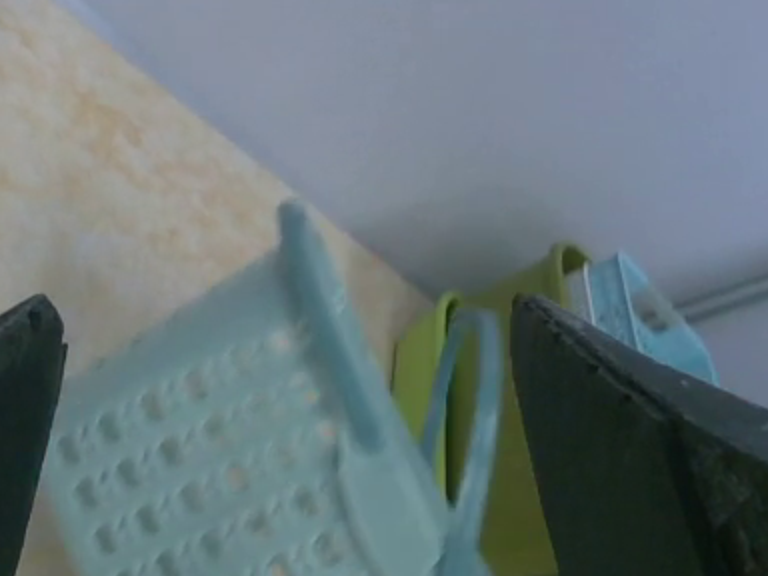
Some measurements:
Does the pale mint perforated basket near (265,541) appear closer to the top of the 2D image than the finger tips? no
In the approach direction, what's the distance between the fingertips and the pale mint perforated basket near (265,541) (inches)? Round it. 1
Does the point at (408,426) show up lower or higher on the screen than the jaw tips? lower
